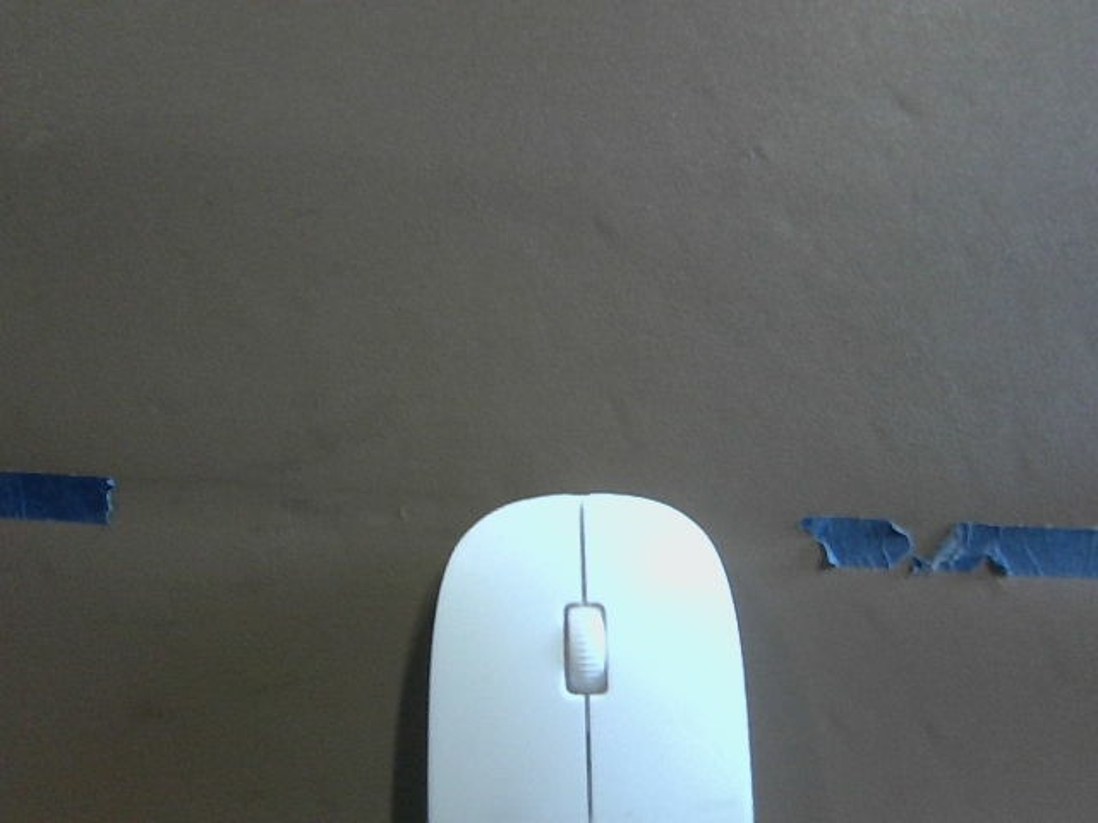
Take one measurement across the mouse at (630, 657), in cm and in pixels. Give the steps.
Actual span ≈ 5.6 cm
Edge pixels: (431, 657), (742, 657)
Span in pixels = 742 − 431 = 311 px
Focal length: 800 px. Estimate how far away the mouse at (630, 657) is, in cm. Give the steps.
Depth = focal length × actual span ÷ span in pixels = 800 × 5.6 ÷ 311 = 14.4 cm
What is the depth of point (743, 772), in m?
0.138
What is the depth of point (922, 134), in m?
0.165
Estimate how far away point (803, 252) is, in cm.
16.5
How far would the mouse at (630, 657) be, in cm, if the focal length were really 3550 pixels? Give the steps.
Depth = focal length × actual span ÷ span in pixels = 3550 × 5.6 ÷ 311 = 63.9 cm
